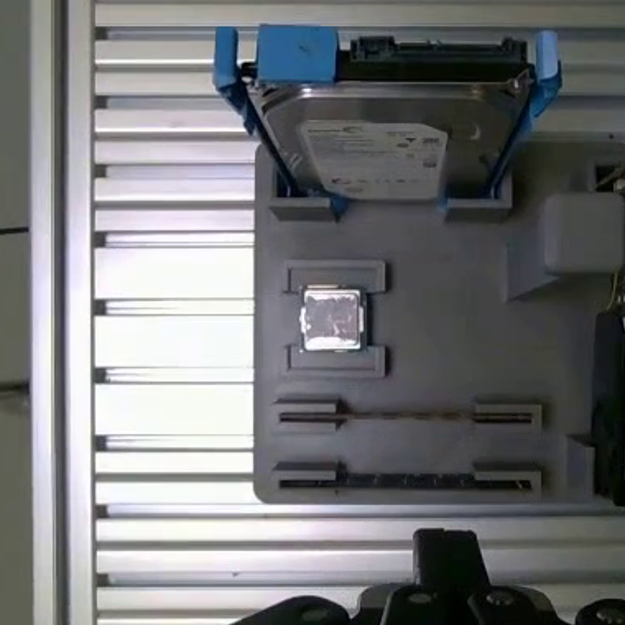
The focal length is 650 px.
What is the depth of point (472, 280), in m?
0.366
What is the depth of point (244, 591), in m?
0.376
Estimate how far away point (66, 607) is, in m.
0.376
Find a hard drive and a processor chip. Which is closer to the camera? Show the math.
Hard drive: at (379, 119), depth ≈ 24.4 cm
Processor chip: at (331, 310), depth ≈ 35.4 cm
Compare the depths: 24.4 < 35.4
Closer: hard drive
